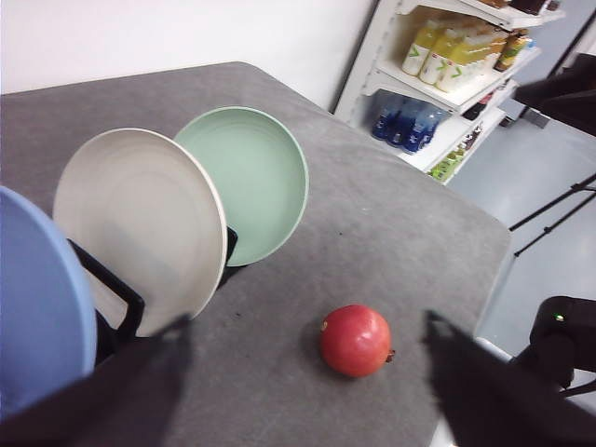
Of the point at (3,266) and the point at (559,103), the point at (559,103) is higher.
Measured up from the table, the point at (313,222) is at 0.0 cm.
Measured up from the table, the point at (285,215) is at 9.4 cm.
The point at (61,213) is 6.1 cm above the table.
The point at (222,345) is 0.0 cm above the table.
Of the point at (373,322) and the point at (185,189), the point at (373,322) is lower.
